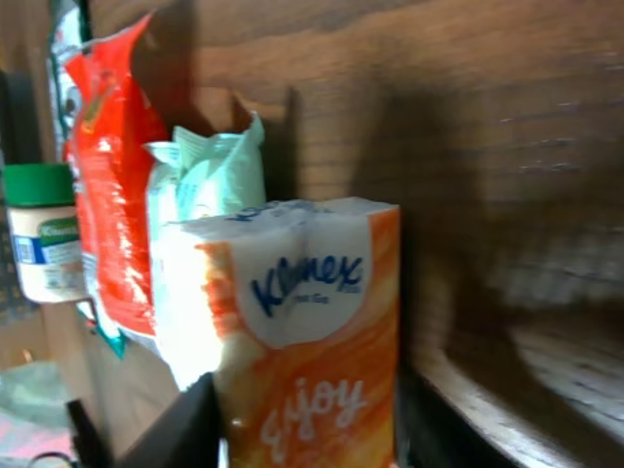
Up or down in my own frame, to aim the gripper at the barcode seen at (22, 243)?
Down.
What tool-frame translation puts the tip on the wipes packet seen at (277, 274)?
0.3 centimetres to the left, 3.3 centimetres up, 0.3 centimetres back.
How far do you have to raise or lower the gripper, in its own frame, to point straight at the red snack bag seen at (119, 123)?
4.2 centimetres up.
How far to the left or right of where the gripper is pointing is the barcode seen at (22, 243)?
16.3 centimetres to the left.
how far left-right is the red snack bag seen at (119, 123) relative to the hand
7.1 centimetres to the left.
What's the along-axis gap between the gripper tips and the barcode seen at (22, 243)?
About 16.3 centimetres.
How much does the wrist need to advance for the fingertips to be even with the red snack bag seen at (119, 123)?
About 10.7 centimetres.
